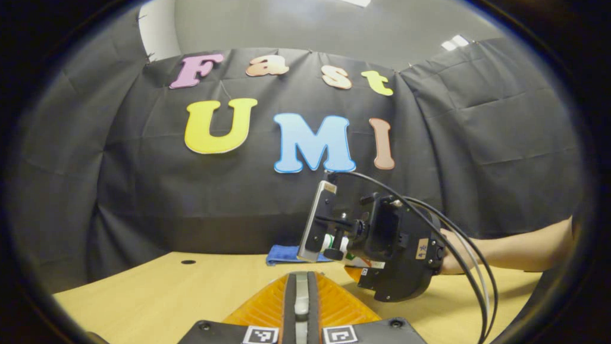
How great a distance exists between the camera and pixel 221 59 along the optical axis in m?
0.98

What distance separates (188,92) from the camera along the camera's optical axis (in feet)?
2.74

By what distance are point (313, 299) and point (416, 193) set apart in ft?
3.53

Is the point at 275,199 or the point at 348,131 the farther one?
the point at 348,131

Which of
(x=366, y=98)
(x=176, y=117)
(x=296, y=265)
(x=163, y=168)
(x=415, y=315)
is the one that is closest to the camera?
(x=415, y=315)

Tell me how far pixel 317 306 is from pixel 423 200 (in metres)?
1.08

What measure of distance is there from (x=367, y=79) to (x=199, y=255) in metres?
1.59

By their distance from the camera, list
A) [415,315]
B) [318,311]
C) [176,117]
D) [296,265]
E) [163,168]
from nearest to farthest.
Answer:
[318,311]
[415,315]
[296,265]
[163,168]
[176,117]

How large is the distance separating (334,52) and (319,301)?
1848mm

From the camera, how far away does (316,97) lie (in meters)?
1.00

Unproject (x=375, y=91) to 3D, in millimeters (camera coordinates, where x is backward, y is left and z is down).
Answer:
(-1155, -486, -651)

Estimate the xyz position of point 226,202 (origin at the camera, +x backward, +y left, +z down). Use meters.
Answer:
(-0.733, 0.328, 0.139)

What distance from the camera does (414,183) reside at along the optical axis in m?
0.95

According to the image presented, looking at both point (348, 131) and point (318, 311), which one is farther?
point (348, 131)

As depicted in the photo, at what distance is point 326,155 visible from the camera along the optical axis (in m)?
0.89

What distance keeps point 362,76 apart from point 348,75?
0.426ft

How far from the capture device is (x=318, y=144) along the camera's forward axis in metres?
0.89

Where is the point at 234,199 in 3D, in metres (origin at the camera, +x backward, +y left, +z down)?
(-0.744, 0.298, 0.123)

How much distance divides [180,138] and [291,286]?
3.002ft

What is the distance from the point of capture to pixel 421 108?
1101 mm

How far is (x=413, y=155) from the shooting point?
39.37 inches

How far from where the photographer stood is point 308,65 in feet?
3.66

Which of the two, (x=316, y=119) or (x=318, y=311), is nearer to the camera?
(x=318, y=311)
